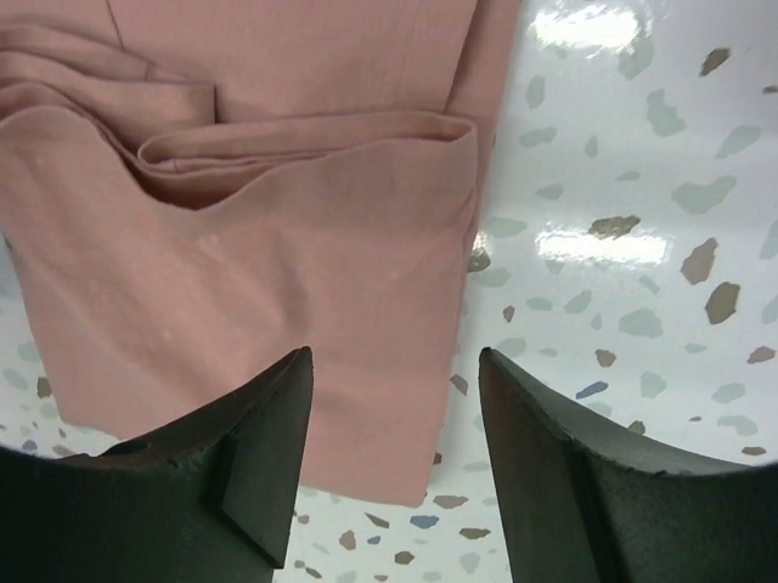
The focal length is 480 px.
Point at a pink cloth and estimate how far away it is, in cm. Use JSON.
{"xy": [201, 230], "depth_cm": 20.7}
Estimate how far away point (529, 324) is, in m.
0.23
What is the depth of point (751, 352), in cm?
21.5
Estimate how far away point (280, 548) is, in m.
0.11
